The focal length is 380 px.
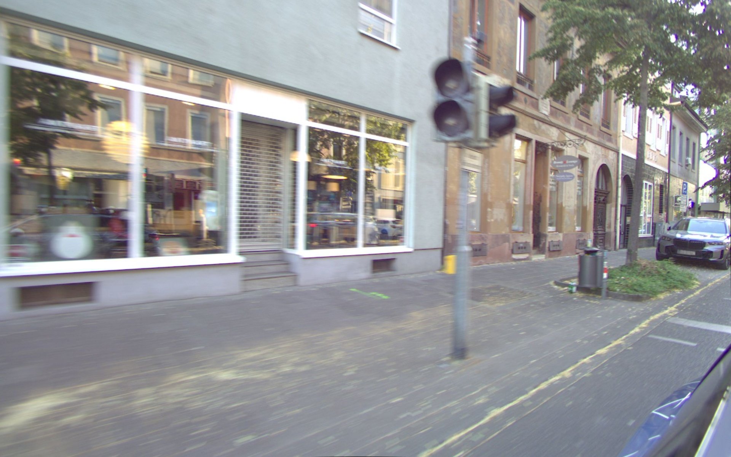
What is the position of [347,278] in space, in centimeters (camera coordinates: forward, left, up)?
(719, 26, -100)

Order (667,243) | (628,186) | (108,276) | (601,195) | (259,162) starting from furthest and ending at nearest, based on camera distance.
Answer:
1. (628,186)
2. (601,195)
3. (667,243)
4. (259,162)
5. (108,276)

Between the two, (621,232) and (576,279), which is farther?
(621,232)

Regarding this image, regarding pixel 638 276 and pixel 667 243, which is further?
pixel 667 243

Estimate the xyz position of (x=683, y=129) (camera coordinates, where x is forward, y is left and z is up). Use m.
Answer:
(25.90, -22.11, 6.25)

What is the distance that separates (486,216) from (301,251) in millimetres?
6026

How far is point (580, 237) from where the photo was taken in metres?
14.7

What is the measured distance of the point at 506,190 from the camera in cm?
1112

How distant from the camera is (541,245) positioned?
41.0 feet

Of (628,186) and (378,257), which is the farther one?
(628,186)

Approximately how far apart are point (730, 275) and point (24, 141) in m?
19.6

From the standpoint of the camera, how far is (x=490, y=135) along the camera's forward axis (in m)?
3.79

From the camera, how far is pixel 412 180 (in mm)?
8407

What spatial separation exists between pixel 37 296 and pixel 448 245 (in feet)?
25.0

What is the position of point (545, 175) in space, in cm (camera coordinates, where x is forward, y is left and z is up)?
(1259, -615, 155)

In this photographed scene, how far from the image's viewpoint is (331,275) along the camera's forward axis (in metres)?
6.95

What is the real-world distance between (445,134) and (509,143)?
825cm

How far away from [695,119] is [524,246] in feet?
84.4

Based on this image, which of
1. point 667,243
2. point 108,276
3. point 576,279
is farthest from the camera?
point 667,243

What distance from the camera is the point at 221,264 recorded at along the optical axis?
566 cm

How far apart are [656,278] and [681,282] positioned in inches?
35.2

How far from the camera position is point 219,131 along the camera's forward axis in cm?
630

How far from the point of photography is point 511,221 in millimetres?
11303
